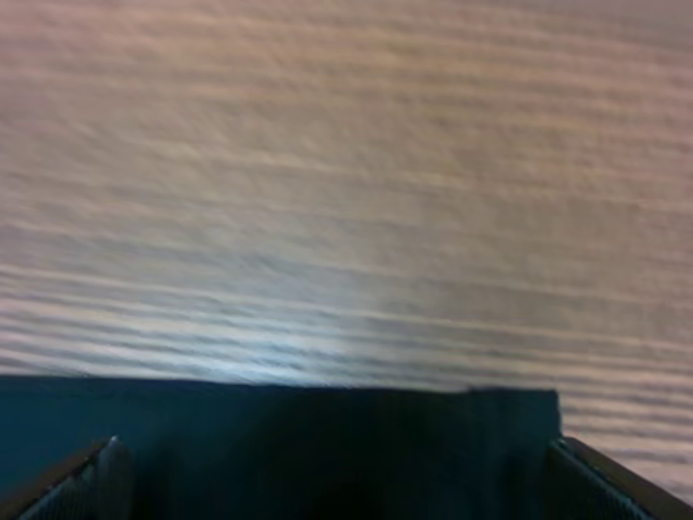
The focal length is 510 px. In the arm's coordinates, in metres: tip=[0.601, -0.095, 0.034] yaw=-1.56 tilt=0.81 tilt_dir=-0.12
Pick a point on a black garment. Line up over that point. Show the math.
Black garment: pixel (288, 472)
Going straight down, the gripper lands at: (316, 466)
Offset right in the picture ~ -0.007 m
Offset up in the picture ~ -0.001 m
Picture right, in the arm's axes = (cos(yaw), sin(yaw)) = (cos(-1.56), sin(-1.56)) = (0.011, -1.000)
Picture up, in the arm's axes = (-sin(yaw), cos(yaw)) = (1.000, 0.011)
Move = offset right * picture right + offset up * picture up = -0.007 * (0.011, -1.000) + (-0.001) * (1.000, 0.011) = (-0.001, 0.007) m
New position = tip + move = (0.601, -0.095) + (-0.001, 0.007) = (0.600, -0.088) m
Length of the move = sqrt((-0.001)**2 + 0.007**2) = 0.007 m
Lined up before the move (within 0.02 m)? 0.007 < 0.02, so yes
